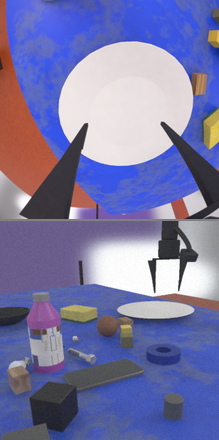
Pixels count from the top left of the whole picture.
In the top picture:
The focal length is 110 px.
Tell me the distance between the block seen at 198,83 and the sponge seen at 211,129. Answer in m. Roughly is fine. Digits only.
0.13
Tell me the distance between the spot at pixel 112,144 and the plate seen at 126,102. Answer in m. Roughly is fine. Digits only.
0.10
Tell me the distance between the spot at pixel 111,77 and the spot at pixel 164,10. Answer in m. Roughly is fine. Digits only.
0.16
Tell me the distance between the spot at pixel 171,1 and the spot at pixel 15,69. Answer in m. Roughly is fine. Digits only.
0.32
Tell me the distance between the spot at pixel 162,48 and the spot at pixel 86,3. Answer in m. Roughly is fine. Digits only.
0.15
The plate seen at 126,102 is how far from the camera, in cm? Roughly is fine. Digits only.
20
